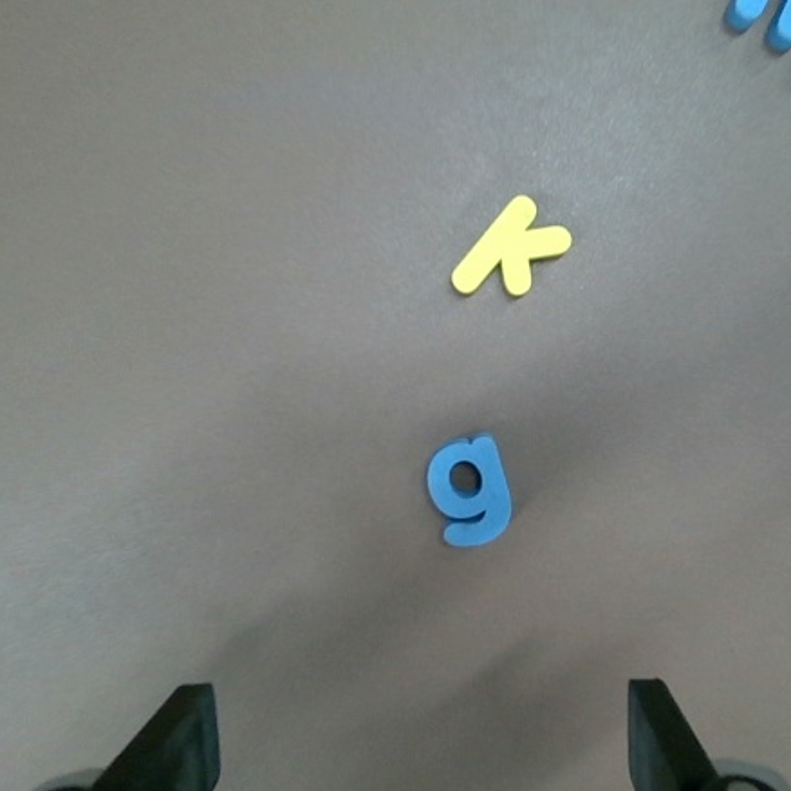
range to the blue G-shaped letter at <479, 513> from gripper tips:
0.067 m.
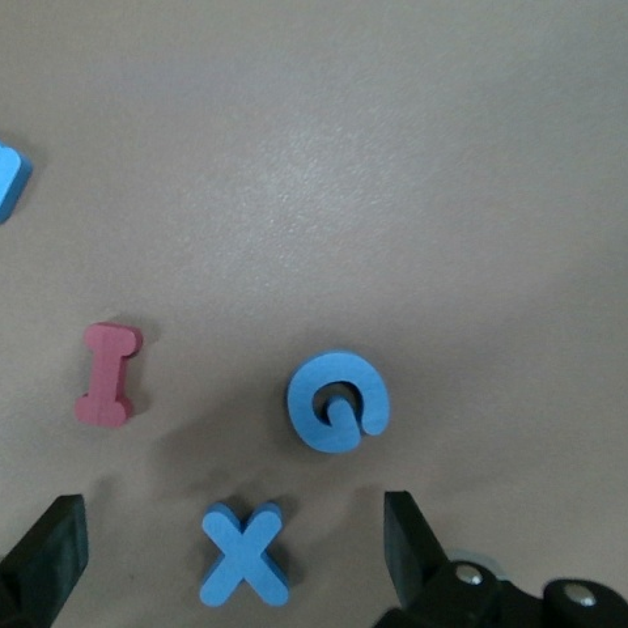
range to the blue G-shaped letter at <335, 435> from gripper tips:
0.039 m.
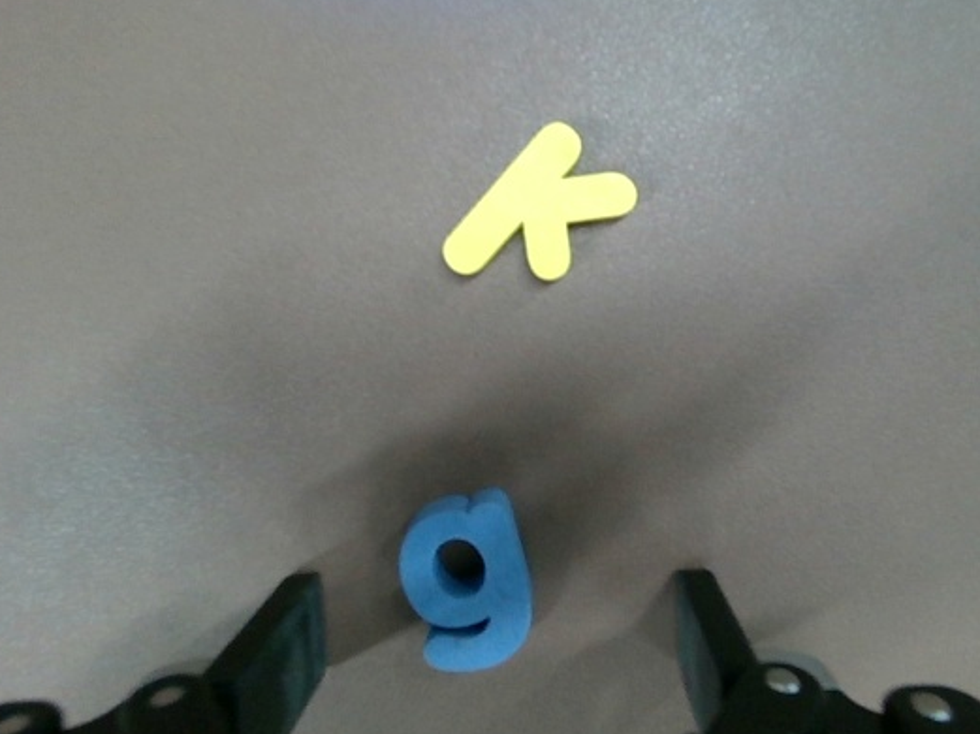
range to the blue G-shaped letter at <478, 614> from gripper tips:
0.024 m.
